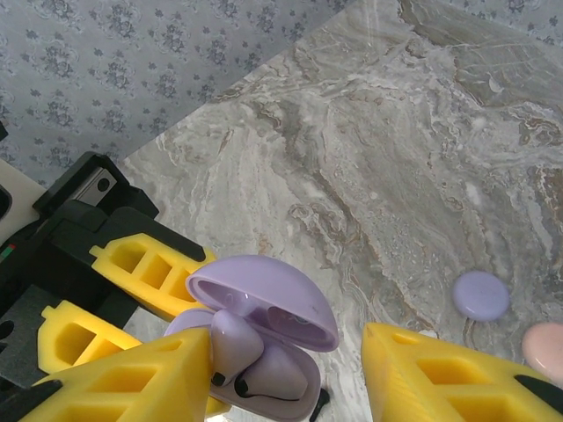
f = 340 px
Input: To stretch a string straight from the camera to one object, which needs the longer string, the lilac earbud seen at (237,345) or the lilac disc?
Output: the lilac disc
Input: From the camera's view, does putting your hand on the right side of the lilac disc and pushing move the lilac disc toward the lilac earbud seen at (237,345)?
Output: yes
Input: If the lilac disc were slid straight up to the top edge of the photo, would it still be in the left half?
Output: no
